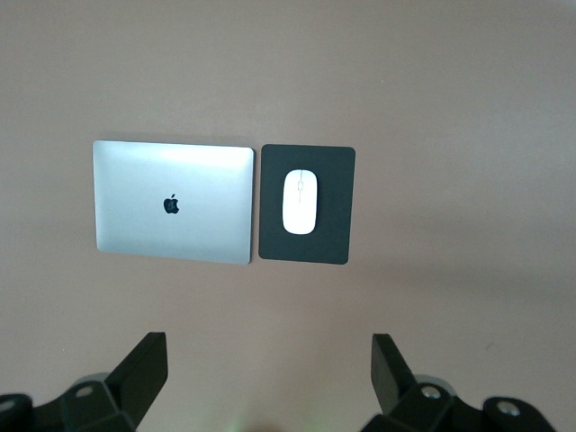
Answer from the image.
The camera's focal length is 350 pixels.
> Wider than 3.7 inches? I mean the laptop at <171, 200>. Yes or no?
yes
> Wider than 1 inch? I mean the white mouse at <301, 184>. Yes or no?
yes
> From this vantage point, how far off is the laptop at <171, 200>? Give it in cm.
64.0 centimetres
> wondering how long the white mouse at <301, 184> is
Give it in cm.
11.4 centimetres
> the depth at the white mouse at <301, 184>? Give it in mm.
611 millimetres
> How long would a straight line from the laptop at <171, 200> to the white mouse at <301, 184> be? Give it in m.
0.240 metres
